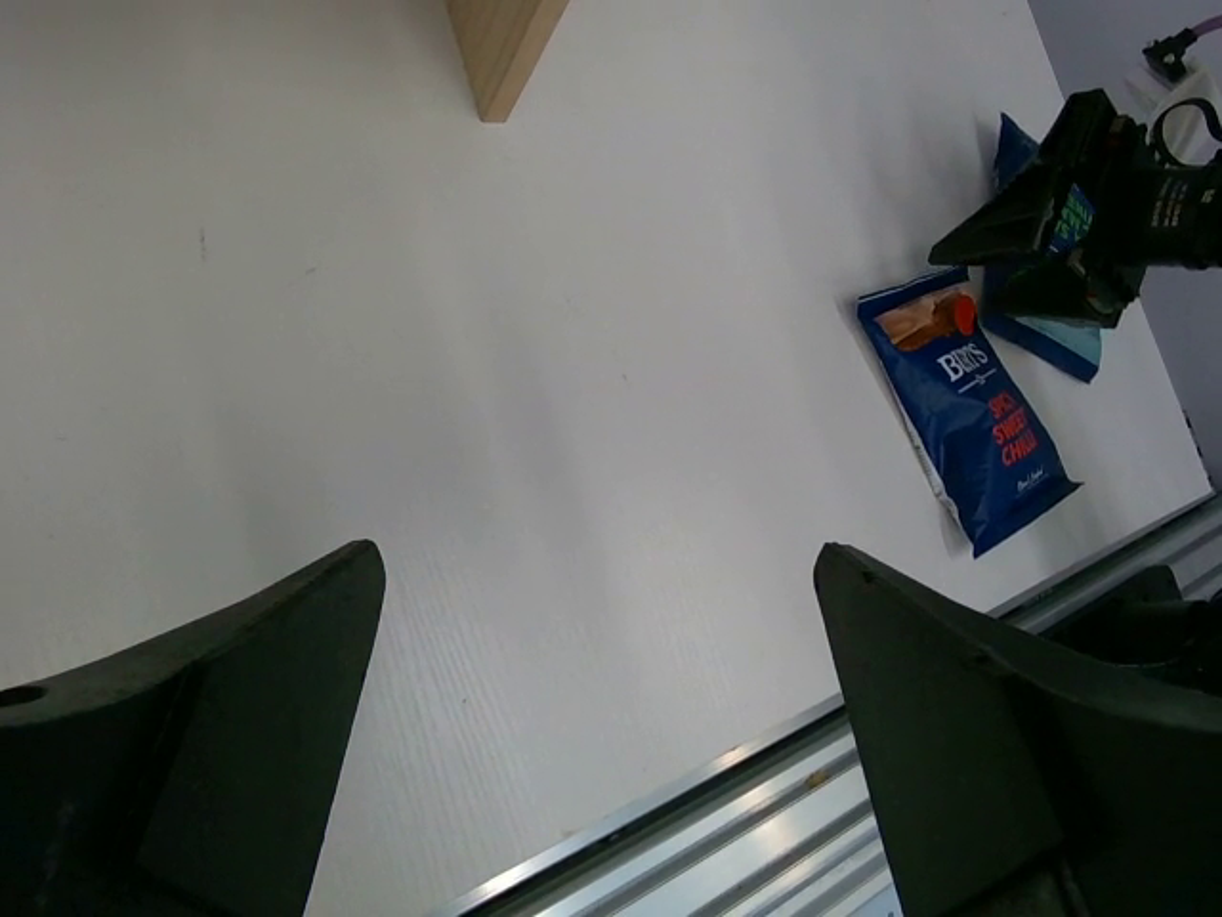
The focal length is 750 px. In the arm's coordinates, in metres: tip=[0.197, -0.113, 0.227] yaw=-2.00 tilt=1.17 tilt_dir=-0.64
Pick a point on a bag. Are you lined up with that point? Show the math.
Bag: at (990, 459)
Where the gripper would land if lowered straight down: (396, 615)
Offset right in the image ≈ 0.375 m
Offset up in the image ≈ 0.113 m
Image right, in the arm's axes = (cos(yaw), sin(yaw)) = (cos(-2.00), sin(-2.00)) = (-0.416, -0.909)
Image up, in the arm's axes = (-sin(yaw), cos(yaw)) = (0.909, -0.416)
Move = offset right * image right + offset up * image up = 0.375 * (-0.416, -0.909) + 0.113 * (0.909, -0.416) = (-0.053, -0.388) m
Target = tip + move = (0.197, -0.113) + (-0.053, -0.388) = (0.144, -0.501) m
Distance to move = sqrt((-0.053)^2 + (-0.388)^2) = 0.392 m
Lined up (within 0.02 m)? 0.392 >= 0.02, so no
